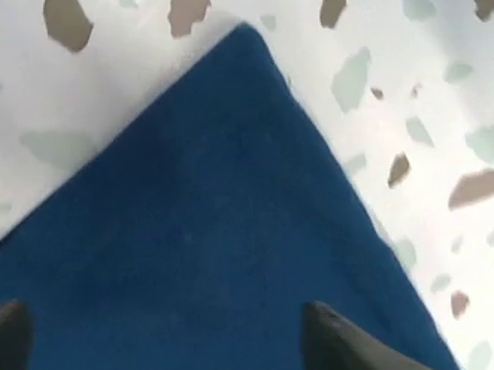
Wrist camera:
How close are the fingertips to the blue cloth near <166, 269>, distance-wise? roughly 6.7 centimetres
